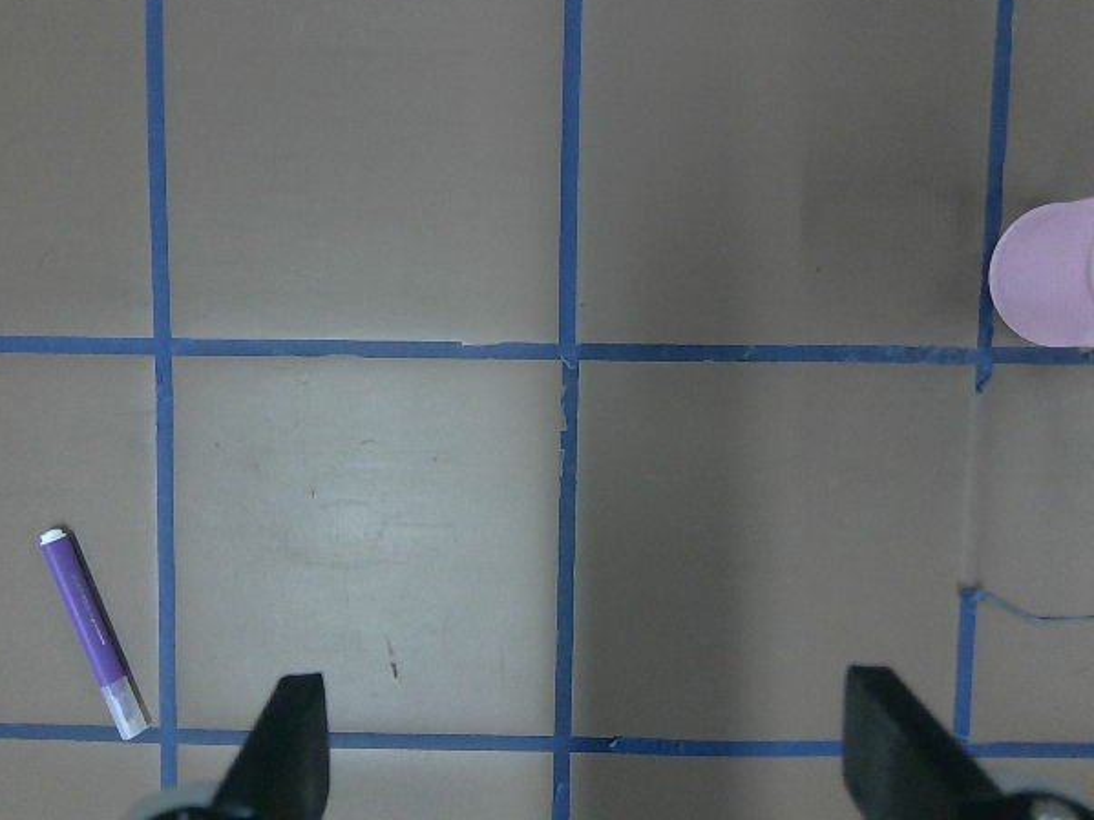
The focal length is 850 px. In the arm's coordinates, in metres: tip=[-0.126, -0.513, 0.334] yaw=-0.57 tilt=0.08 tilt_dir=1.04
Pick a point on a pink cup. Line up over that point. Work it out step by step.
Pink cup: pixel (1043, 258)
Where the gripper would land: (543, 463)
Error right in the picture ≈ 0.262 m
Error up in the picture ≈ 0.108 m
Picture right, in the arm's axes = (cos(yaw), sin(yaw)) = (cos(-0.57), sin(-0.57)) = (0.842, -0.540)
Picture up, in the arm's axes = (-sin(yaw), cos(yaw)) = (0.540, 0.842)
Move = error right · picture right + error up · picture up = 0.262 · (0.842, -0.540) + 0.108 · (0.540, 0.842) = (0.279, -0.051) m
Goal = tip + move = (-0.126, -0.513) + (0.279, -0.051) = (0.153, -0.564) m
Distance to move = √(0.279² + (-0.051)²) = 0.284 m
Already lined up (within 0.02 m)? 0.284 ≥ 0.02, so no
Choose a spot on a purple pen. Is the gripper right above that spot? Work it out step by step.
Purple pen: pixel (68, 572)
Where the gripper would land: (543, 463)
Error right in the picture ≈ -0.286 m
Error up in the picture ≈ -0.058 m
Picture right, in the arm's axes = (cos(yaw), sin(yaw)) = (cos(-0.57), sin(-0.57)) = (0.842, -0.540)
Picture up, in the arm's axes = (-sin(yaw), cos(yaw)) = (0.540, 0.842)
Move = error right · picture right + error up · picture up = -0.286 · (0.842, -0.540) + (-0.058) · (0.540, 0.842) = (-0.272, 0.106) m
Goal = tip + move = (-0.126, -0.513) + (-0.272, 0.106) = (-0.398, -0.407) m
Distance to move = √((-0.272)² + 0.106²) = 0.292 m
Lined up (within 0.02 m)? 0.292 ≥ 0.02, so no
